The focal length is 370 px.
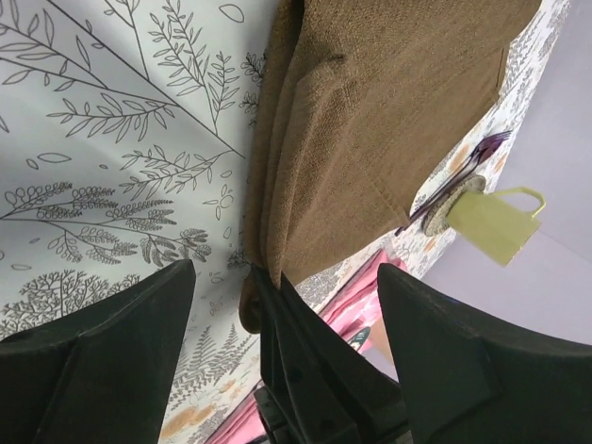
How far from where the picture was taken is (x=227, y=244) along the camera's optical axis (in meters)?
0.213

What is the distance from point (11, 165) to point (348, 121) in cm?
14.6

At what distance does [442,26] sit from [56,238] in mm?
210

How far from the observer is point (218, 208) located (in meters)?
0.187

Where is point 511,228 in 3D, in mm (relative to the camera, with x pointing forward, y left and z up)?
(532, -308, -9)

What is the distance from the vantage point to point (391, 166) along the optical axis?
0.305 meters

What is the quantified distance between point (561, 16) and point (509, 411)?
49.8 cm

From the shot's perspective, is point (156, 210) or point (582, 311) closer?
point (156, 210)

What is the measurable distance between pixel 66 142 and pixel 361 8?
11.9cm

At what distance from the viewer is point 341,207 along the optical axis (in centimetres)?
27.4

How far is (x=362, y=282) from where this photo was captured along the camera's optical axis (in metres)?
0.445

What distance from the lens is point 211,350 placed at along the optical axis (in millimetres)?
287

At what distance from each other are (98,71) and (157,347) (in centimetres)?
8.4

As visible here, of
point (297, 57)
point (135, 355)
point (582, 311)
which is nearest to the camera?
point (135, 355)

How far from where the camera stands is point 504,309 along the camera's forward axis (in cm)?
86.3

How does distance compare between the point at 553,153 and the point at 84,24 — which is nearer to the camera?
the point at 84,24

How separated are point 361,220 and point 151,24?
0.766 feet

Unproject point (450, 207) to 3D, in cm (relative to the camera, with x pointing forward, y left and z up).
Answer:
(58.4, -24.2, 2.2)

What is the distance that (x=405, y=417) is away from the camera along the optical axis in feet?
0.537

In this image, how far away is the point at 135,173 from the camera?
13.8 centimetres

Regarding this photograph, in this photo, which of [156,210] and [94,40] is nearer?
[94,40]

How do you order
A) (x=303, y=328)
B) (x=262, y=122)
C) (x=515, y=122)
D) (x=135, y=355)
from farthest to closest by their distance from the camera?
(x=515, y=122), (x=303, y=328), (x=262, y=122), (x=135, y=355)

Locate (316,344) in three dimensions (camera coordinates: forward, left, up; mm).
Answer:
(199, -11, -66)
